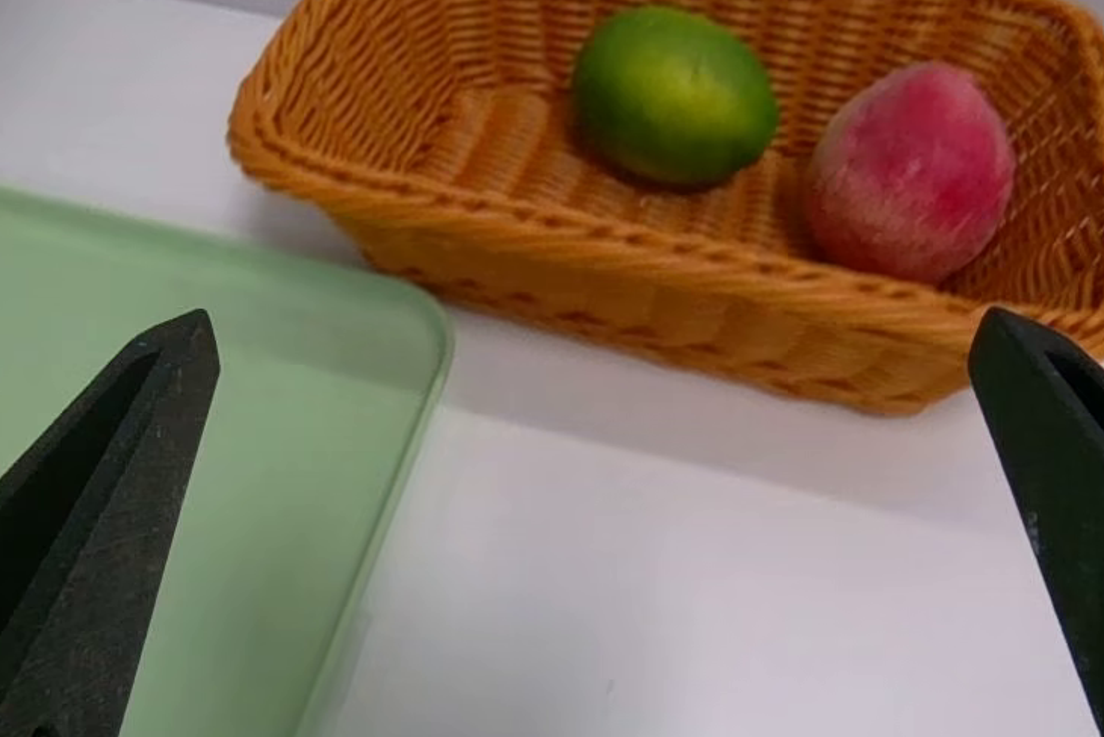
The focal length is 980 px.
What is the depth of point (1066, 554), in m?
0.097
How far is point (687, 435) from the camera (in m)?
0.355
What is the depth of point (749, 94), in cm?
37.4
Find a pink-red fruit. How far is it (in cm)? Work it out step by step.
Location: (911, 174)
Edge pixels: (817, 150), (1010, 188)
Apparent span = √((1010 - 817)² + (188 - 150)²) = 197 px
Real span ≈ 6.7 cm
Depth = focal length × real span / apparent span = 980 × 6.7 / 197 = 33.3 cm
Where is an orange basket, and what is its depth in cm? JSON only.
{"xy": [400, 121], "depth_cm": 41.5}
